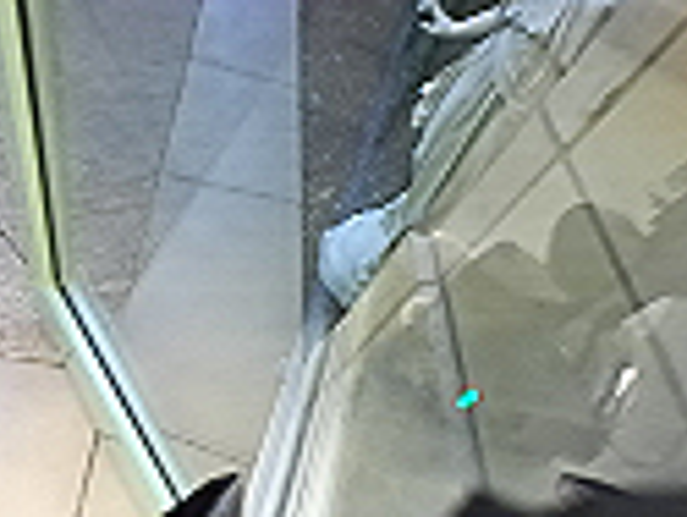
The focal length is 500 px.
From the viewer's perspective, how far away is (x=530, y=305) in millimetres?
278

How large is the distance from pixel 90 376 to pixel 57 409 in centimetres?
14.6

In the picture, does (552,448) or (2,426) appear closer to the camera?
(552,448)

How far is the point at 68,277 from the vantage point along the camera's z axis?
1008mm

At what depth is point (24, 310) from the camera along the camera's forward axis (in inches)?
44.92

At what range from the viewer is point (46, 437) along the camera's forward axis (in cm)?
102.7

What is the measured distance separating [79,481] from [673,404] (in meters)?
1.129

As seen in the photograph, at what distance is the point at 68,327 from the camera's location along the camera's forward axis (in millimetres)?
1008

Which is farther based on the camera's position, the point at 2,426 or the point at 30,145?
the point at 2,426

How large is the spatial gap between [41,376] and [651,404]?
121.0 cm

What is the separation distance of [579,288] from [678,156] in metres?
0.072

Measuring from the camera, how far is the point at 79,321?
101.3cm

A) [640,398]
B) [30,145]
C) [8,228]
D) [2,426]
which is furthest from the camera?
[8,228]

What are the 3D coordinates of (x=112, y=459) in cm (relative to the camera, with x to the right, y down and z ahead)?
(-48.1, 41.9, 102.9)

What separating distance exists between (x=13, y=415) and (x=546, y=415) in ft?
3.767

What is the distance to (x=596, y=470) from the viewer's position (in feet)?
0.672

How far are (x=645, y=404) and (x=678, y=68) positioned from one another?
0.447ft

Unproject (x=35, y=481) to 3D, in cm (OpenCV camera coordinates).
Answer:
(-61.3, 44.5, 98.2)

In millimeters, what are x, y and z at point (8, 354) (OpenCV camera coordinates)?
(-740, 213, 1088)

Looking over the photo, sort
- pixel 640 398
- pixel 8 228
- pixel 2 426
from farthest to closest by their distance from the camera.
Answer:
pixel 8 228 → pixel 2 426 → pixel 640 398

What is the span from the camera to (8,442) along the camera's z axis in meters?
1.001

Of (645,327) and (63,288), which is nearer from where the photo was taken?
(645,327)

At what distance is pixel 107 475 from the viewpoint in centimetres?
102.2
